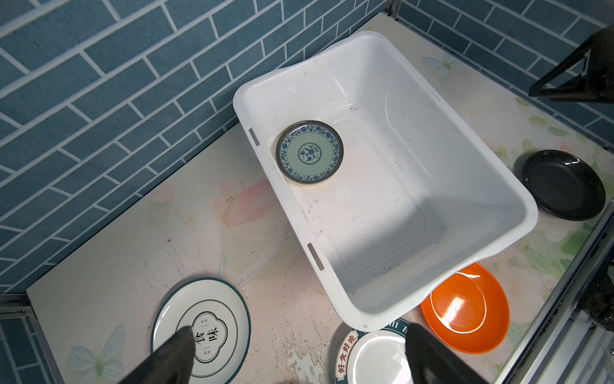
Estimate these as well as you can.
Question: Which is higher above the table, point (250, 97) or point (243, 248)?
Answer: It's point (250, 97).

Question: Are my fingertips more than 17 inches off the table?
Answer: No.

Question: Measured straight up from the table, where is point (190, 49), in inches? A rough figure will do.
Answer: Its height is 7 inches.

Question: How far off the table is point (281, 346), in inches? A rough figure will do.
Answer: It's 0 inches up.

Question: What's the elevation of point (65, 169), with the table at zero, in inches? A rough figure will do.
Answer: Its height is 5 inches.

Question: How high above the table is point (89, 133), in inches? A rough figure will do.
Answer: It's 6 inches up.

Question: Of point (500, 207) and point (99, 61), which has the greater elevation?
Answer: Point (99, 61) is higher.

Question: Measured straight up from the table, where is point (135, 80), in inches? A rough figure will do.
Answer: Its height is 7 inches.

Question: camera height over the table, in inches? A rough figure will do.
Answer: The camera is at 17 inches.

